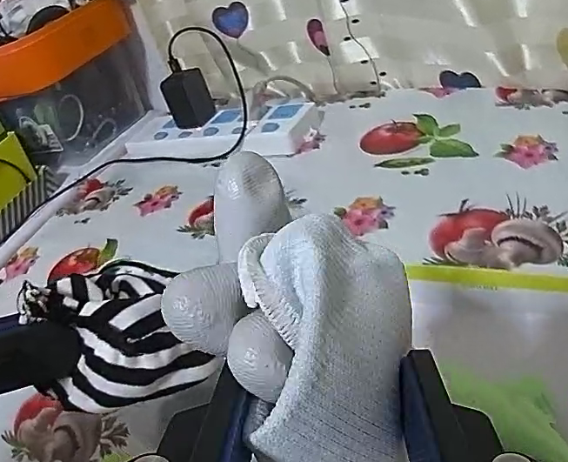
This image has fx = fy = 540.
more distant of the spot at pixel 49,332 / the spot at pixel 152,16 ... The spot at pixel 152,16
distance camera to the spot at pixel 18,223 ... 656mm
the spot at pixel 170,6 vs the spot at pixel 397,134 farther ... The spot at pixel 170,6
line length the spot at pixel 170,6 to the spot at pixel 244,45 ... 123mm
